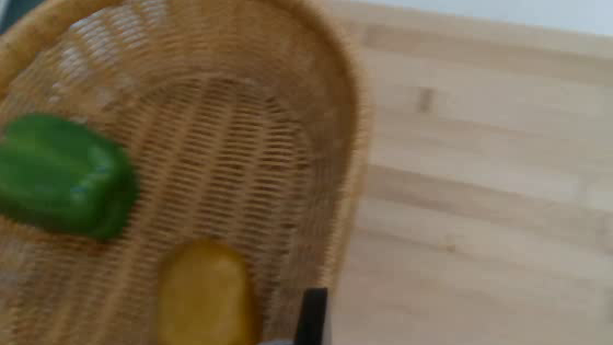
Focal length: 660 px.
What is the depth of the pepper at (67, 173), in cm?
40.3
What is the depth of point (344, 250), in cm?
35.2
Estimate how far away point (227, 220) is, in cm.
43.4
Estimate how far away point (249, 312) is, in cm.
36.3
